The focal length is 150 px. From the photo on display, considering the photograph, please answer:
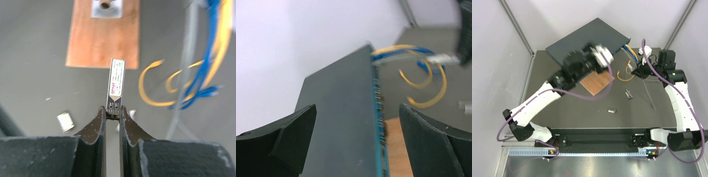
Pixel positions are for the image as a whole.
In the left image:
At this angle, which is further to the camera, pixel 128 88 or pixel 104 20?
pixel 104 20

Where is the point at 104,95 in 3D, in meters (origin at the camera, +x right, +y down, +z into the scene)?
(-0.039, 0.018, 0.436)

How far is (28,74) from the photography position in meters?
0.46

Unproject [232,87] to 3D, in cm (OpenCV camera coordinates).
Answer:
(34.4, -0.8, 42.9)

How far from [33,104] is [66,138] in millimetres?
476

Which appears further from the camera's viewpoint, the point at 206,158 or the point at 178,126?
the point at 178,126

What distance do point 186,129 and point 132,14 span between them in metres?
0.40

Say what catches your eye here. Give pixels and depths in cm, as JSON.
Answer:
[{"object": "plug", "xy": [115, 83], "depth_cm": 12.8}, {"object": "wooden square", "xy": [103, 35], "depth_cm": 46.3}]

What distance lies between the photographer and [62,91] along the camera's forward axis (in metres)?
0.44

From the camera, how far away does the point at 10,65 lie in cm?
46.5

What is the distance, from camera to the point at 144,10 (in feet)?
1.60

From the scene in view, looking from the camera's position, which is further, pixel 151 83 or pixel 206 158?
pixel 151 83

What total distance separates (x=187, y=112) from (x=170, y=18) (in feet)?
1.03

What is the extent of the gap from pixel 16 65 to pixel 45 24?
16.6 cm

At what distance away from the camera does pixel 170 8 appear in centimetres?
48.7

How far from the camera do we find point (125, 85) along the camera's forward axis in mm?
440

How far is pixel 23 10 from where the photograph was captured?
1.648 feet

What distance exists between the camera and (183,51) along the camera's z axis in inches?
17.89
